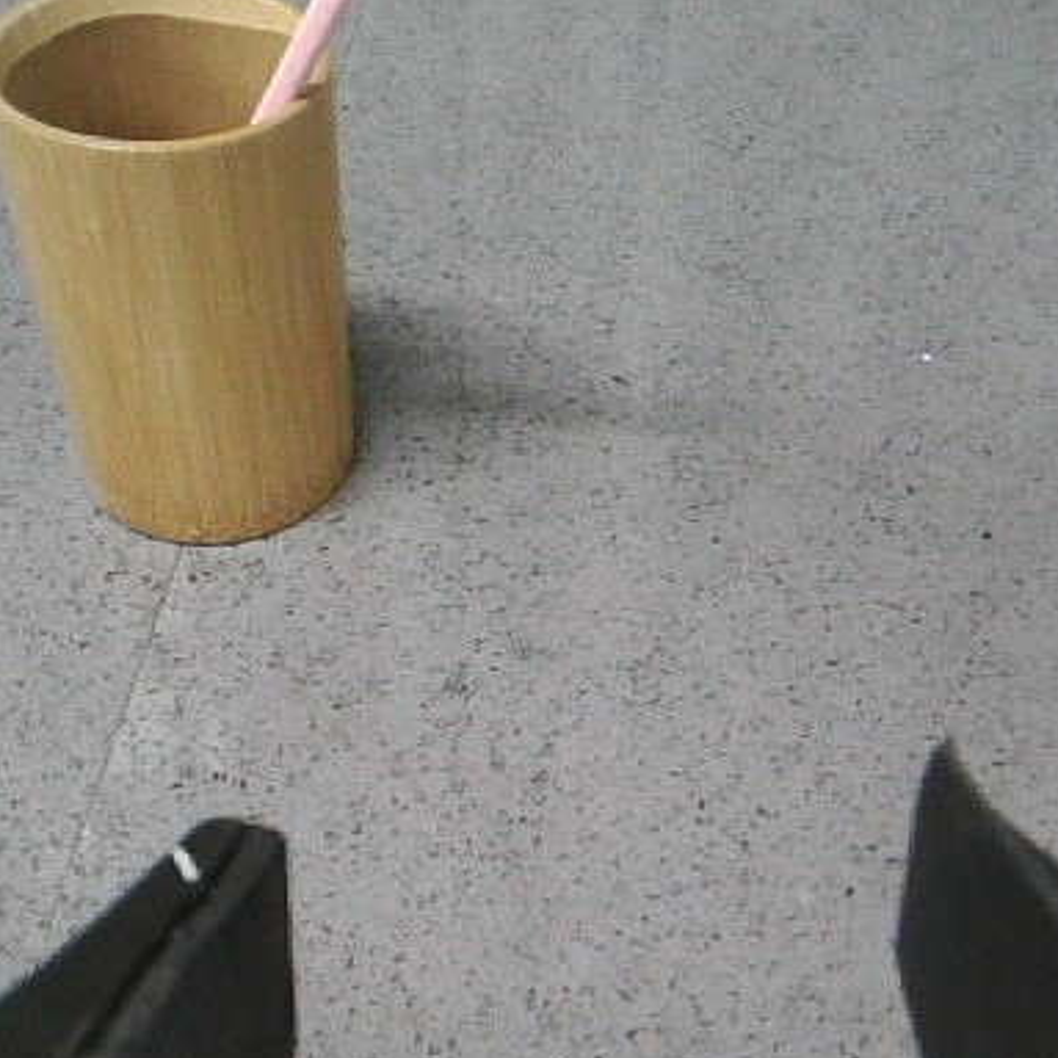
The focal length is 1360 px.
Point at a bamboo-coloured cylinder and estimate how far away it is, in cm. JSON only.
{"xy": [175, 222], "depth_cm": 31.1}
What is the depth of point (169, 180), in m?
0.30
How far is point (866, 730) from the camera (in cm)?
36.3
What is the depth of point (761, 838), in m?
0.34
